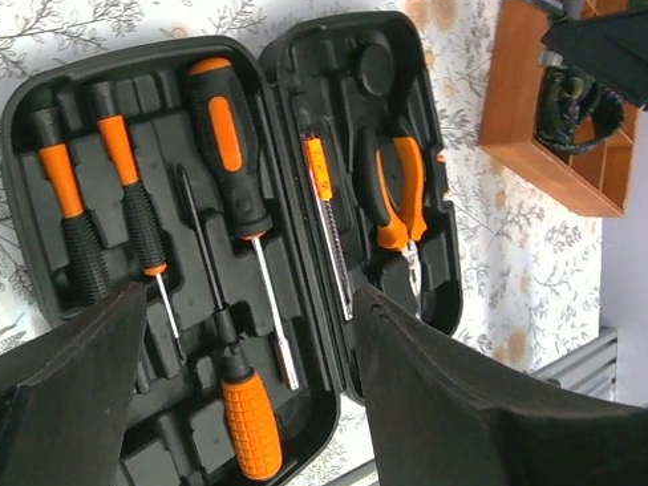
grip width for the ribbed orange handle at <248, 412> = 3 centimeters
sensor-to-case distance = 34 centimeters
